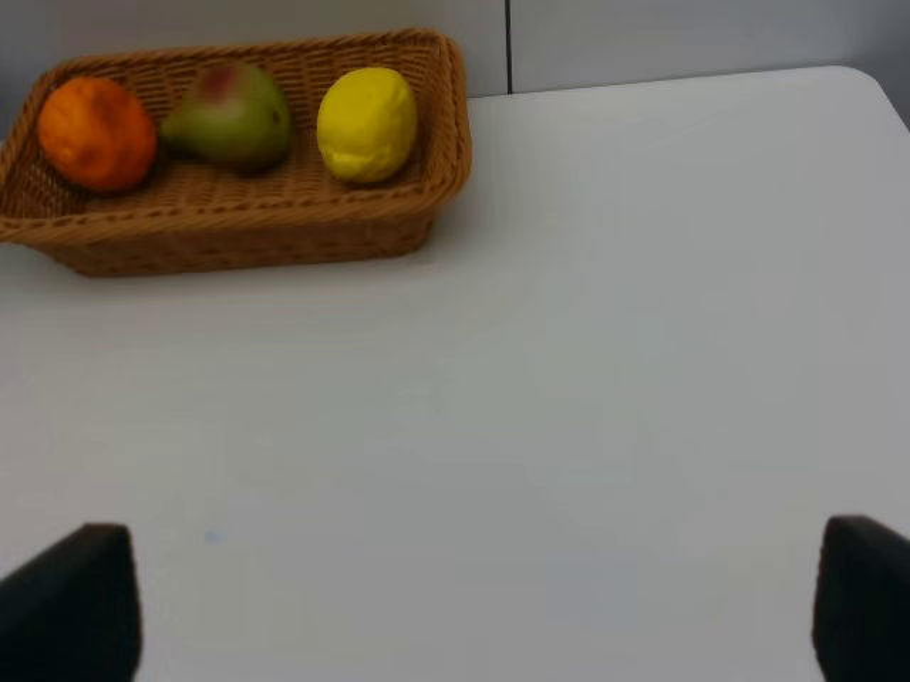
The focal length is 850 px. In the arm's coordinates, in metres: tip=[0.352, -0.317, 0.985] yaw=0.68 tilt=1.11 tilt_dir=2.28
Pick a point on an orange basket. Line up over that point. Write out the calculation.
Orange basket: pixel (243, 235)
Spot straight below the gripper: below the picture
Error right in the picture ≈ -0.141 m
Error up in the picture ≈ 0.335 m
Picture right, in the arm's axes = (cos(yaw), sin(yaw)) = (cos(0.68), sin(0.68)) = (0.778, 0.629)
Picture up, in the arm's axes = (-sin(yaw), cos(yaw)) = (-0.629, 0.778)
Move = error right * picture right + error up * picture up = -0.141 * (0.778, 0.629) + 0.335 * (-0.629, 0.778) = (-0.320, 0.172) m
Target = tip + move = (0.352, -0.317) + (-0.320, 0.172) = (0.032, -0.145) m
Length of the move = sqrt((-0.320)^2 + 0.172^2) = 0.363 m
Already lined up (within 0.02 m)? 0.363 >= 0.02, so no
